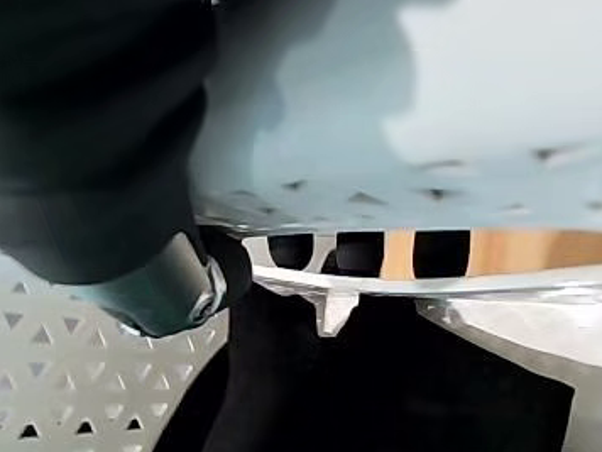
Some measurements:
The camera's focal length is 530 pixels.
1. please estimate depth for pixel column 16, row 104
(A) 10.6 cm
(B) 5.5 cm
(B)
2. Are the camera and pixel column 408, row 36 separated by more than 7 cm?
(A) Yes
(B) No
(B)
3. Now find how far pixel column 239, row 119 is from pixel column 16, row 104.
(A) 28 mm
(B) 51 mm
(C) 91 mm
(A)
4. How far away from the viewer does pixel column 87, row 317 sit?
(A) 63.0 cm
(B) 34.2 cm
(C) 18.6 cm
(C)
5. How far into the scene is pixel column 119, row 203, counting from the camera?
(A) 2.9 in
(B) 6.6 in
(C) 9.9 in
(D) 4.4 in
(A)
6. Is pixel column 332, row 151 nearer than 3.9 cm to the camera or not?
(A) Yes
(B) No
(B)
